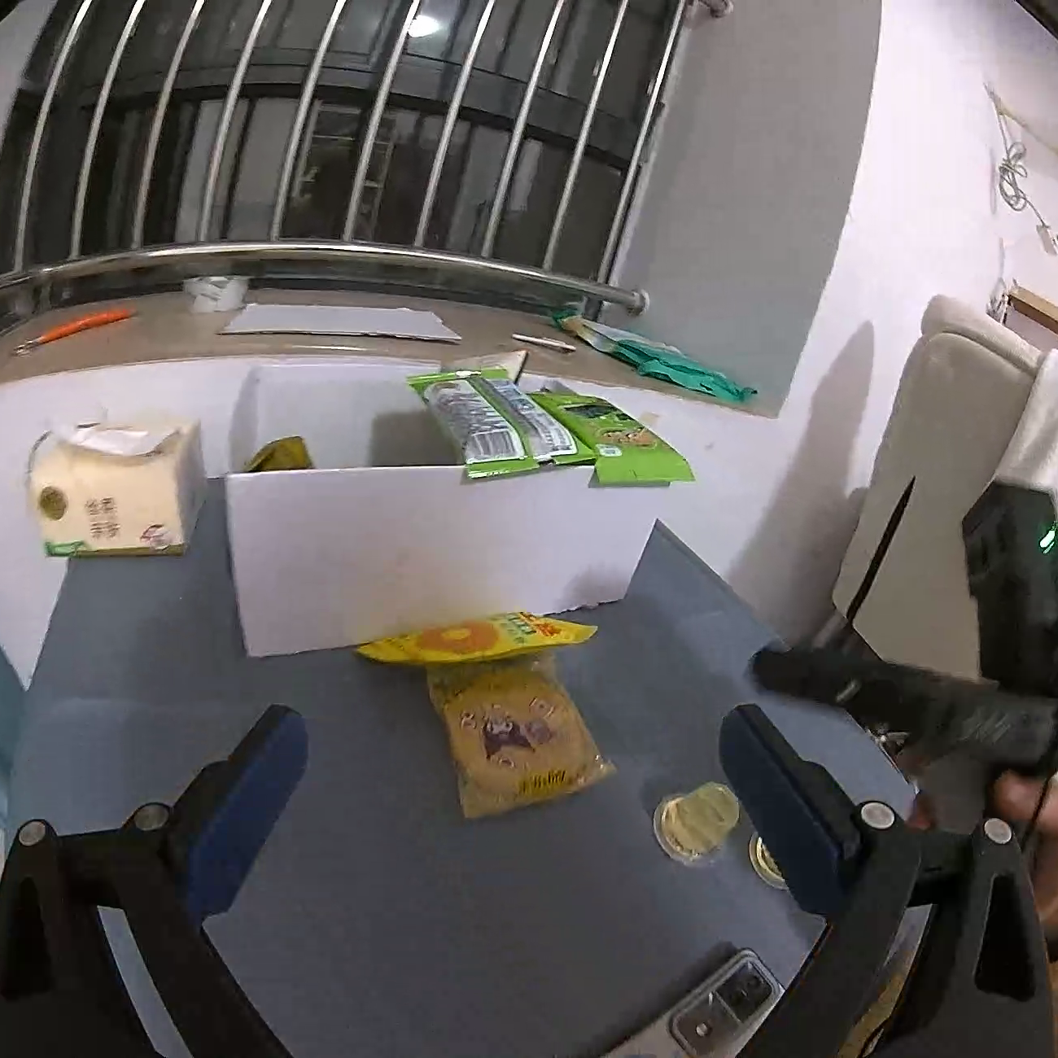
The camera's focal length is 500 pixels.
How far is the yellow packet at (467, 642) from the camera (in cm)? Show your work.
Real span ≈ 11.5 cm
Opposite edges: (379, 660), (570, 622)
Span in the image = sqrt((570 - 379)^2 + (660 - 622)^2) = 195 px
Distance from the camera = focal length * real span / span in the image = 500 * 11.5 / 195 = 29.5 cm
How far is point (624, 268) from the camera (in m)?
0.97
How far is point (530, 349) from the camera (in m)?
0.60
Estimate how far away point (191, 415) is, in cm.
36.3
